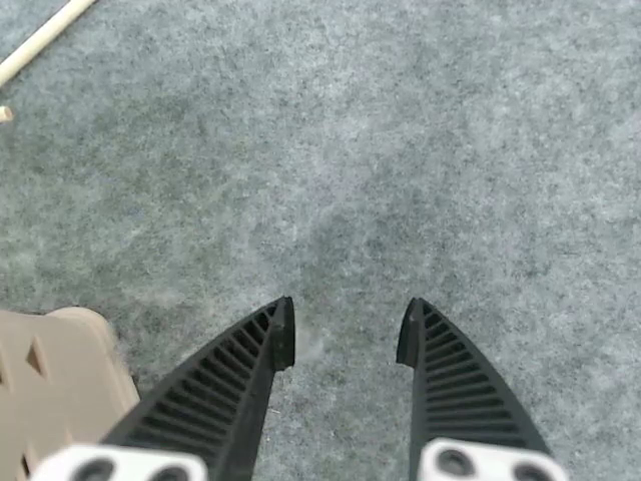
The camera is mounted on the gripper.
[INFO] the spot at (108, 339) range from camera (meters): 0.170
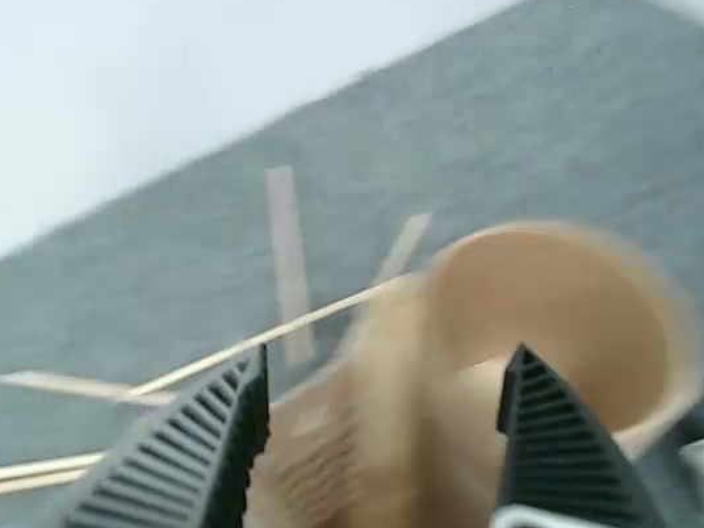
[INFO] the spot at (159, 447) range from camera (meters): 0.091
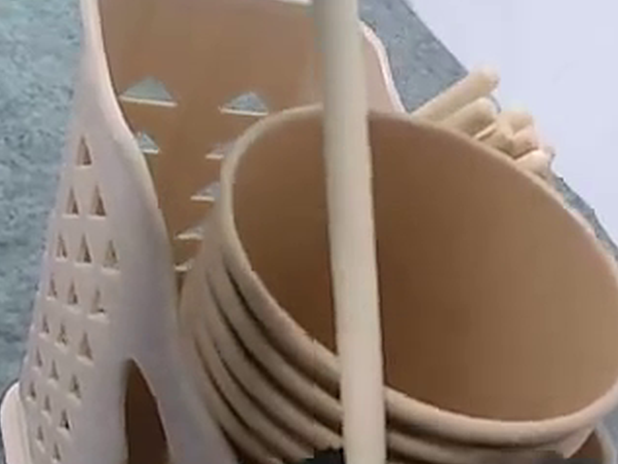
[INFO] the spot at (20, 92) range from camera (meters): 0.461
